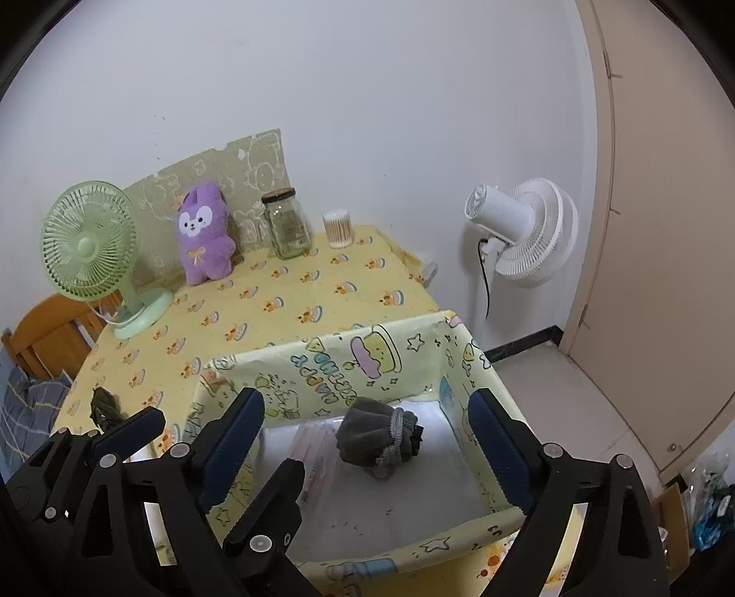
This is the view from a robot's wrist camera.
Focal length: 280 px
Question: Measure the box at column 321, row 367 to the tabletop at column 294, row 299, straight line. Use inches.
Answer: 10.1 in

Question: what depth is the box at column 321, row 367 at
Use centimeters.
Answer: 20.5 cm

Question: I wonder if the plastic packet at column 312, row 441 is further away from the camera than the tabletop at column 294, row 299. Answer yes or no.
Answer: no

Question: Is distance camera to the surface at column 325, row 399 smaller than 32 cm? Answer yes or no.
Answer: yes

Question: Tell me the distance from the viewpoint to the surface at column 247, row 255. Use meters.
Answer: 0.639 m

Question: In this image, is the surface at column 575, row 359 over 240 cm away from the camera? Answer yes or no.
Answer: no

